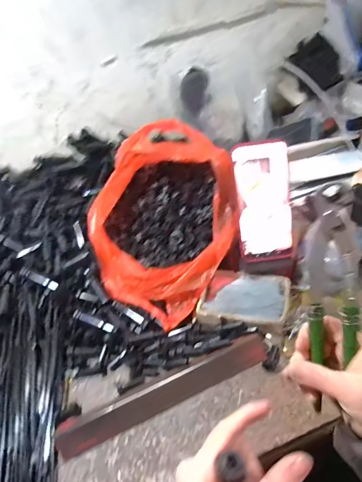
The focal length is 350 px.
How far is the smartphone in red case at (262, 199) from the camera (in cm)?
49.8
